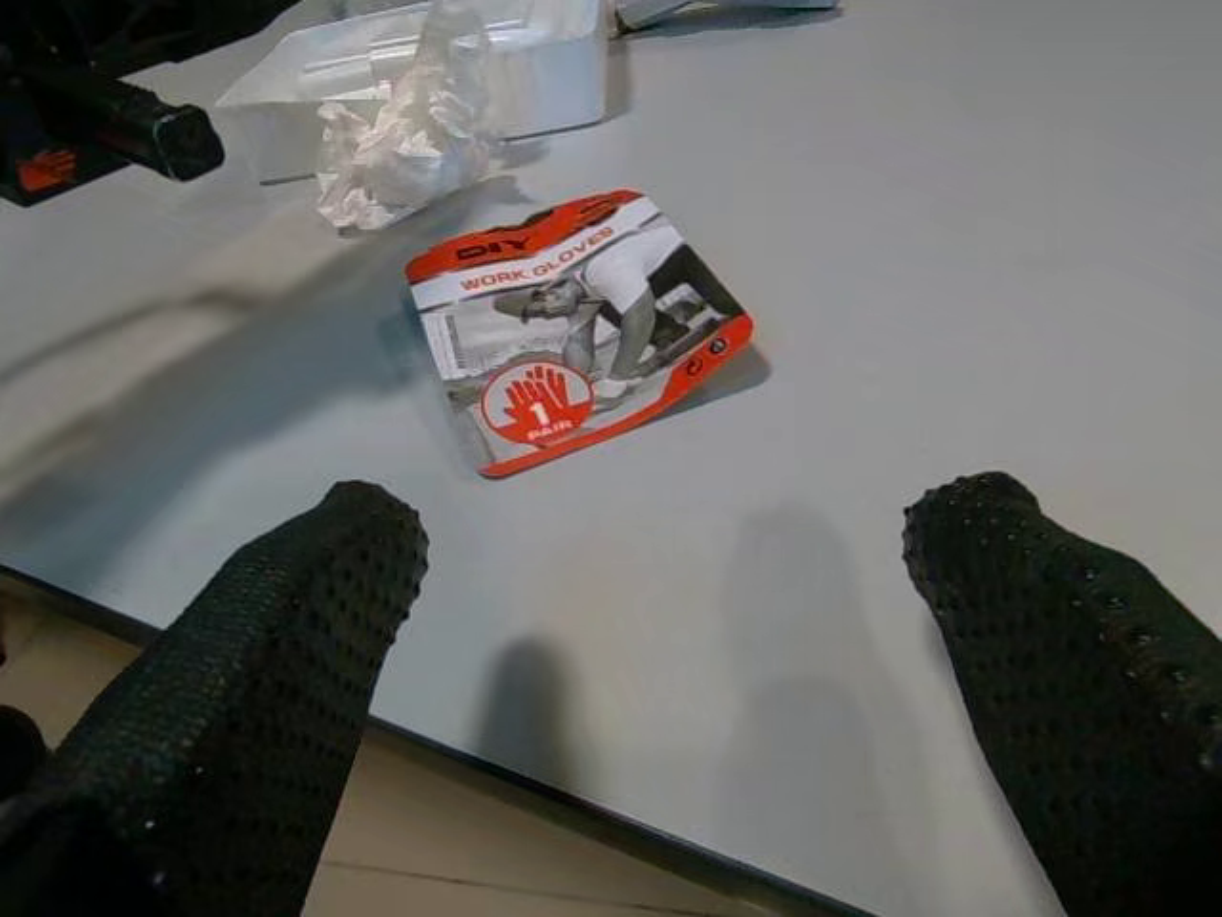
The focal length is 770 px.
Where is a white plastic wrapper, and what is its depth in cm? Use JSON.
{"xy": [388, 167], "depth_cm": 26.0}
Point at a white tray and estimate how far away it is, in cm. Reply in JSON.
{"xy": [548, 42], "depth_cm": 27.5}
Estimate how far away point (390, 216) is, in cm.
25.6
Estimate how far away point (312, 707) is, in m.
0.07
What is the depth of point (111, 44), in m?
0.16
